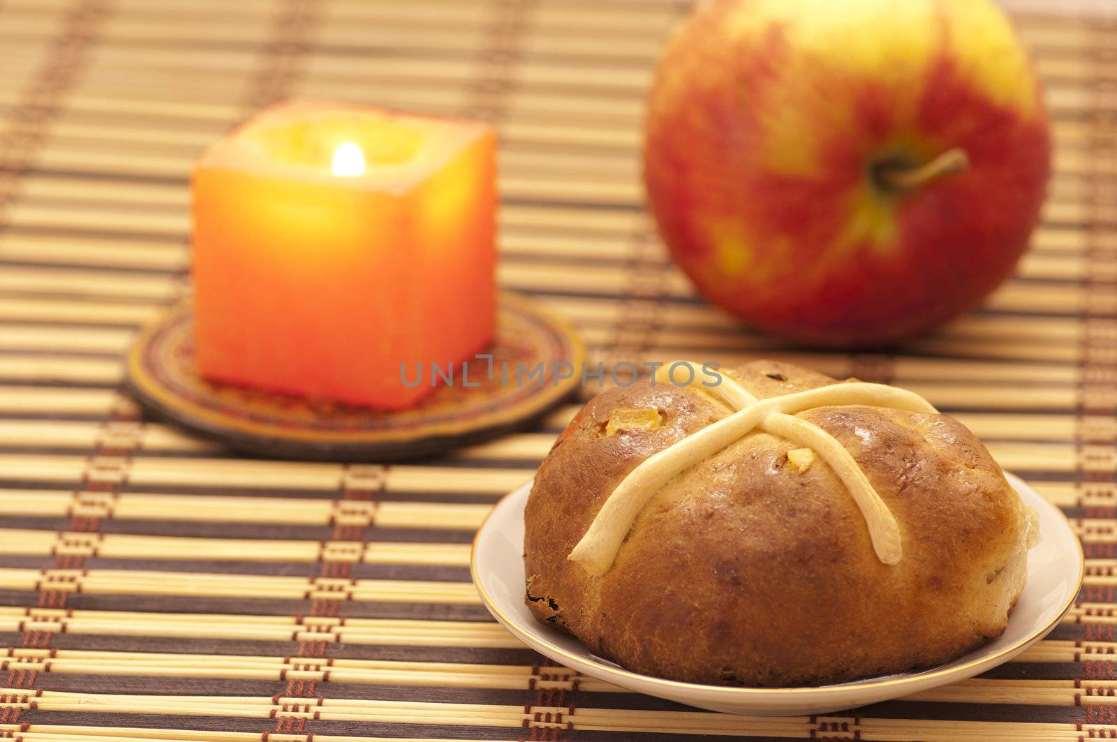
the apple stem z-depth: 56.0 centimeters
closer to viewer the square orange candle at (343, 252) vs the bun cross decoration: The bun cross decoration
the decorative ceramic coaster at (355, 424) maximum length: 9.8 centimeters
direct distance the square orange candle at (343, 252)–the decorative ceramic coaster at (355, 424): 3.8 centimeters
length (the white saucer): 10.2 centimeters
